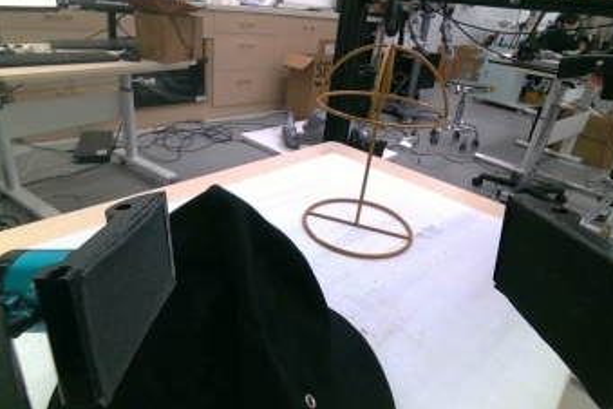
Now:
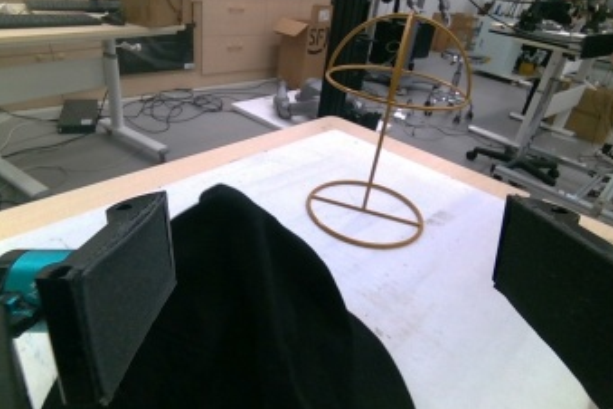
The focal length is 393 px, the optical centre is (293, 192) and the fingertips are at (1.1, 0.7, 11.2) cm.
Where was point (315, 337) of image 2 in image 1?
[294, 318]
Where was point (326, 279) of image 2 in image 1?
[305, 268]
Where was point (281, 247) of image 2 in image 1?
[262, 235]
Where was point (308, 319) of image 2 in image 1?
[287, 301]
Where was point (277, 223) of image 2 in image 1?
[258, 215]
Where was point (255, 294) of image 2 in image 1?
[237, 271]
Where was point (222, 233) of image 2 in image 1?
[211, 223]
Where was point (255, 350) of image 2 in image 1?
[237, 319]
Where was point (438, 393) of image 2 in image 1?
[417, 385]
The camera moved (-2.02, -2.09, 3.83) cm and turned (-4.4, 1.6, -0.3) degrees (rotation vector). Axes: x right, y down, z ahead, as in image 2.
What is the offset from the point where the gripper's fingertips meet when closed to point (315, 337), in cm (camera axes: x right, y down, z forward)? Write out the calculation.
Same point in image 1: (294, 318)
Lens distortion: small
Corrected for the turn = (294, 318) rotated by (4.4, -1.6, 0.3) degrees = (283, 285)
Disparity in y = 285 − 337 = -52 px
Pixels from centre = 285 − 192 = 93 px
Depth = (focal length × move down − pixels from centre × move ahead) / disparity = (393 × (-2.09) − 93 × 3.83) / (-52) = (-821.37 − 356.19) / (-52) = -1177.56 / (-52) = 22.6 cm
Right of the camera = (x − centre x) × depth / focal length = (315 − 293) × 22.6 / 393 = 1.3 cm
Down from the camera = (y − centre y) × depth / focal length = (337 − 192) × 22.6 / 393 = 8.3 cm
Offset = (right, down, depth) − fingertips = (1.3, 8.3, 22.6) − (1.1, 0.7, 11.2) = (0.2, 7.6, 11.4) cm
Would closing now pinch that exact spot? no
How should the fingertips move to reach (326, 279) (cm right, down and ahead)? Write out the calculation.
Same point in image 1: (305, 268)
Lens distortion: small
Corrected for the turn = (305, 268) rotated by (4.4, -1.6, 0.3) degrees = (294, 237)
Disparity in y = 237 − 279 = -42 px
Pixels from centre = 237 − 192 = 45 px
Depth = (focal length × move down − pixels from centre × move ahead) / disparity = (393 × (-2.09) − 45 × 3.83) / (-42) = (-821.37 − 172.35) / (-42) = -993.72 / (-42) = 23.7 cm
Right of the camera = (x − centre x) × depth / focal length = (326 − 293) × 23.7 / 393 = 2.0 cm
Down from the camera = (y − centre y) × depth / focal length = (279 − 192) × 23.7 / 393 = 5.2 cm
Offset = (right, down, depth) − fingertips = (2.0, 5.2, 23.7) − (1.1, 0.7, 11.2) = (0.9, 4.5, 12.5) cm
Would closing now pinch that exact spot? no
